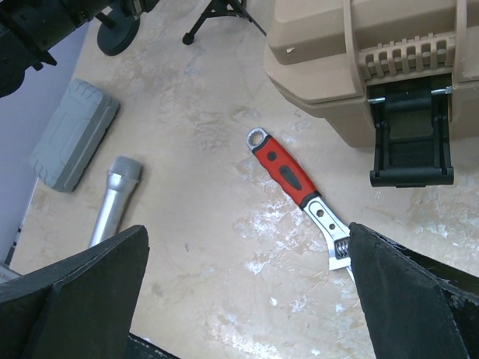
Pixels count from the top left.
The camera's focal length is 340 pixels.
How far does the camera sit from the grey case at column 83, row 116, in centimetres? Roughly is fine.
about 60 cm

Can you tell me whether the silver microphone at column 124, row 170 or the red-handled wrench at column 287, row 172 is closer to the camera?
the red-handled wrench

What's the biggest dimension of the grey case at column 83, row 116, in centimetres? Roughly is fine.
about 20 cm

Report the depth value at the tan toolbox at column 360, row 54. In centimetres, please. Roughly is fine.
about 20 cm

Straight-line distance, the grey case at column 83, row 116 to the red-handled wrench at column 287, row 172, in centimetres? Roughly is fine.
about 41 cm

